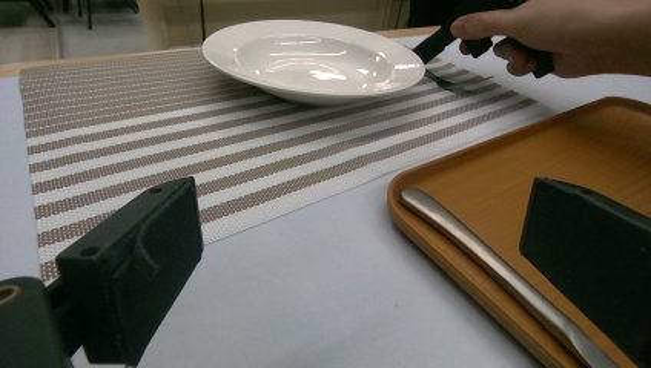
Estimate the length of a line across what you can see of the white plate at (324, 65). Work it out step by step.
Real size ≈ 20.0 cm
Opposite edges: (202, 49), (422, 76)
Size in pixels = √((422 − 202)² + (76 − 49)²) = 222 px
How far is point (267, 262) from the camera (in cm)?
16.9
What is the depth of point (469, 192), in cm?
22.6
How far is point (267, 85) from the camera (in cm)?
24.9
